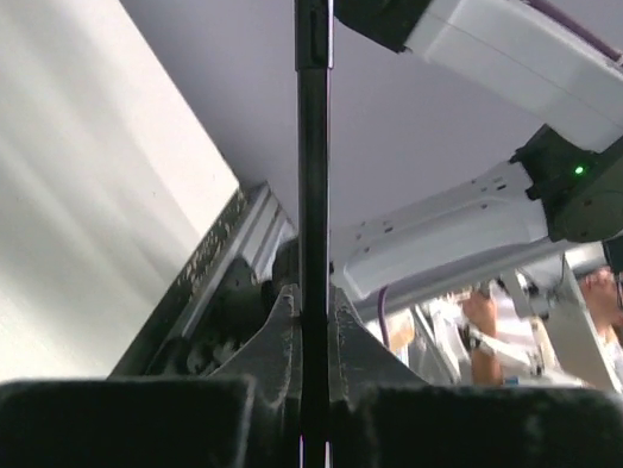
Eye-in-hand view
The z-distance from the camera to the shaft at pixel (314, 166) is 9.9 cm.
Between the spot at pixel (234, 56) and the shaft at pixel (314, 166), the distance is 64.5 cm.
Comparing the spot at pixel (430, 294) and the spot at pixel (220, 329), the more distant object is the spot at pixel (430, 294).
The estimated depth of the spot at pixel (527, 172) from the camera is 38.4 cm.
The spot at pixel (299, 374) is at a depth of 8.1 cm.
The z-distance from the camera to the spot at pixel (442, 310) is 146.3 cm.
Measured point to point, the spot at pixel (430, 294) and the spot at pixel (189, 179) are 44.8 cm apart.
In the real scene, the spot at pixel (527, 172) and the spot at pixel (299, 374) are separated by 36.2 cm, point to point.
